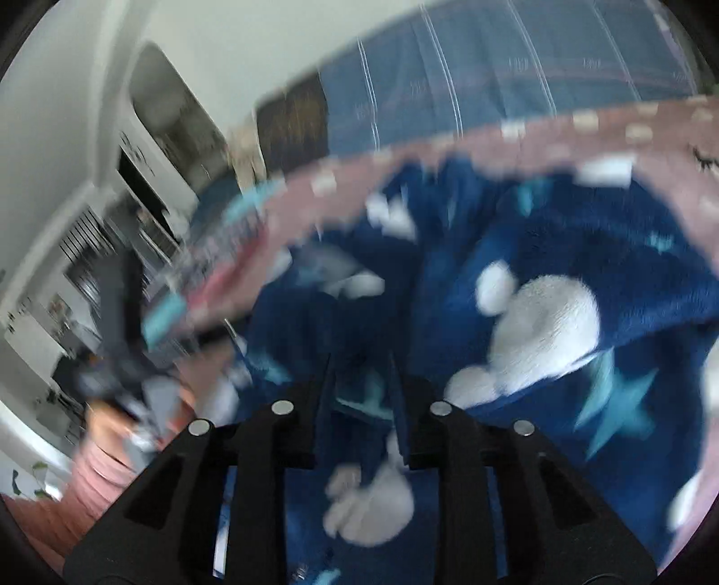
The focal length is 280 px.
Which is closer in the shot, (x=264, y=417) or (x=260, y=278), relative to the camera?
(x=264, y=417)

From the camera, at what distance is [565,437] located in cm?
9.6

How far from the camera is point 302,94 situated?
1.046 m

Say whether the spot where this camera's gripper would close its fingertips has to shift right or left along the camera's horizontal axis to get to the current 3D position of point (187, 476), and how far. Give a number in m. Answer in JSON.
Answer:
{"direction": "left", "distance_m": 0.043}

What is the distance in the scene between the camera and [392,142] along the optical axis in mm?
853

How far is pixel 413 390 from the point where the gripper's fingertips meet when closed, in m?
0.042

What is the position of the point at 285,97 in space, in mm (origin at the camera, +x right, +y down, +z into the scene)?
(-363, -930, 1099)

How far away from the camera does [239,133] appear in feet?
4.295

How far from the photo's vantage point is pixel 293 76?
3.545 feet

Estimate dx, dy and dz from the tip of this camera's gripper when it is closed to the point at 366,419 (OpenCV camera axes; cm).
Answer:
(0.4, 5.0, 3.8)

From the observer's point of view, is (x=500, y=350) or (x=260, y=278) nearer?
(x=500, y=350)

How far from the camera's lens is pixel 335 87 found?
37.13 inches

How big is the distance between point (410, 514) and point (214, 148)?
4.351m

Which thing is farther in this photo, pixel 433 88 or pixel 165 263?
pixel 165 263

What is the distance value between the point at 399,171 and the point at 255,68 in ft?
4.846

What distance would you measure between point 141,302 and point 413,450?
21.7 cm

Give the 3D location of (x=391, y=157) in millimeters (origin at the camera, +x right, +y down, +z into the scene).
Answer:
(91, -364, 719)

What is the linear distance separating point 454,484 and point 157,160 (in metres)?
3.680

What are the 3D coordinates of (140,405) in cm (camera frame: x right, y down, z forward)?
(-16.9, 9.2, 15.0)

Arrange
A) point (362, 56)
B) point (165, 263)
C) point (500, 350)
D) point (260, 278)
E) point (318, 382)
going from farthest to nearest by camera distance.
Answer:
point (165, 263)
point (362, 56)
point (260, 278)
point (500, 350)
point (318, 382)

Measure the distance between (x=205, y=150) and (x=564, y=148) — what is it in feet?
13.937

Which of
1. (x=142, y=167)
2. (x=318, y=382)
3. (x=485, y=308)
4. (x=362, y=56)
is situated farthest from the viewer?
(x=142, y=167)

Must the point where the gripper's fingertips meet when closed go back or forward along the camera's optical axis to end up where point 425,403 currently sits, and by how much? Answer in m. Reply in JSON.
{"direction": "back", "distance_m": 0.044}

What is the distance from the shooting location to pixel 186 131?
9.700 ft

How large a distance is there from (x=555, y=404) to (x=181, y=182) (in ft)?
11.612

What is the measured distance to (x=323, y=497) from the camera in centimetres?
14.2

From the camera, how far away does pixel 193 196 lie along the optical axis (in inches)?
107.19
